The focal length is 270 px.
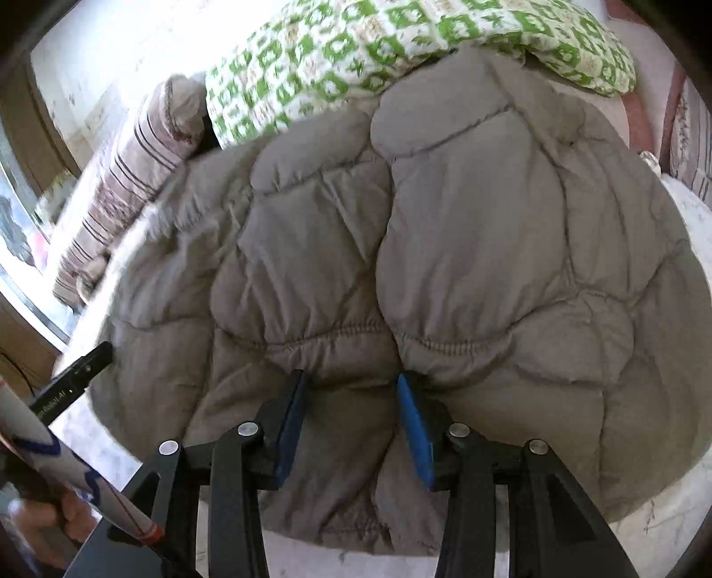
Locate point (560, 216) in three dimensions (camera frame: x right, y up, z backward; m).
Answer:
(0.089, 0.039, -0.087)

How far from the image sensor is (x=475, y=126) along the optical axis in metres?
0.105

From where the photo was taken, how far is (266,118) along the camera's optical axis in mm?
302

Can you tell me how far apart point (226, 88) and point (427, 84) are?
363 millimetres

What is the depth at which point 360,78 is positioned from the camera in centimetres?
24.3

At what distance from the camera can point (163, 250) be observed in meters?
0.185

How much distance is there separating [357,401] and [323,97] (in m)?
0.348

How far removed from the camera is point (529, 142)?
90 mm

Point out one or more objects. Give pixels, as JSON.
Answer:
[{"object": "green checked pillow", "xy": [401, 50]}]

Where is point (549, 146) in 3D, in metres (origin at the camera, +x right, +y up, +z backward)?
(0.097, 0.079, -0.091)

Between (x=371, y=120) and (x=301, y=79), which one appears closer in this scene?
(x=371, y=120)

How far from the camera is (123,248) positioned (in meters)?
0.468

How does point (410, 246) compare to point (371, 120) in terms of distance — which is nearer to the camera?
point (410, 246)

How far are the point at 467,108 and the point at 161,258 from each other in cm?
23.7

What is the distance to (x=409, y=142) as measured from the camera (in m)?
0.124

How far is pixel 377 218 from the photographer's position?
5.15 inches

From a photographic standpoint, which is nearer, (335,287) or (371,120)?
(335,287)

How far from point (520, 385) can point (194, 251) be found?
20.9 centimetres
